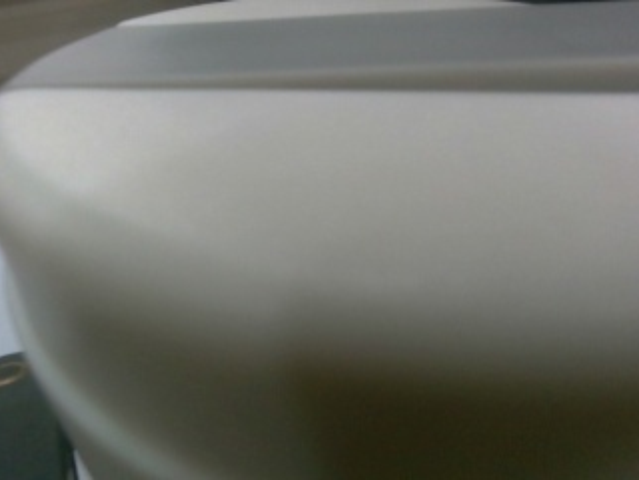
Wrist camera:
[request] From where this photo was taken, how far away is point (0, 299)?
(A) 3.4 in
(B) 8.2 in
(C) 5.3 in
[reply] B
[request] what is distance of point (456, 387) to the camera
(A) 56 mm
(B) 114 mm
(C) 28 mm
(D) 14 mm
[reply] A
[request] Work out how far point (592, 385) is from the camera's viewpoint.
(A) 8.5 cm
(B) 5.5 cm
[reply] B
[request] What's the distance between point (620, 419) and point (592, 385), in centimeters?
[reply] 0.5 cm.
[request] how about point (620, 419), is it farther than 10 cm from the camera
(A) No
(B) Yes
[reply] A
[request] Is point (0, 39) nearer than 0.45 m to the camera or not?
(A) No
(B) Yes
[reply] A
